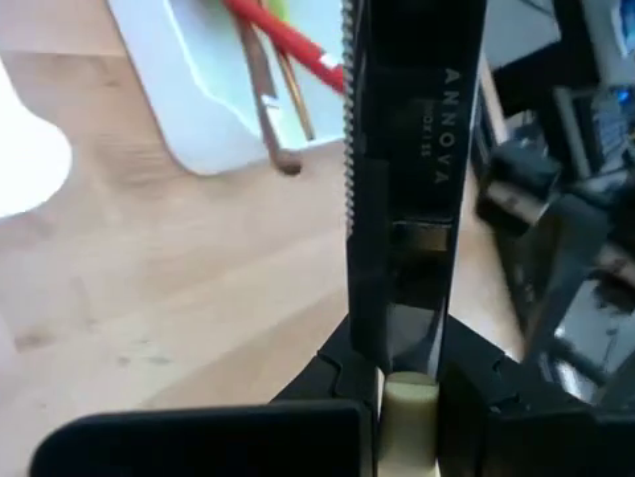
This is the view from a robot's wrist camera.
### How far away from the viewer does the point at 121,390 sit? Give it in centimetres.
22.8 centimeters

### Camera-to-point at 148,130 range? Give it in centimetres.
26.7 centimeters

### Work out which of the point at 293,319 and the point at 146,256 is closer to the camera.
the point at 146,256

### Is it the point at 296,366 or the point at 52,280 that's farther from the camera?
the point at 296,366

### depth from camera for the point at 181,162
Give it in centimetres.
27.6 centimeters

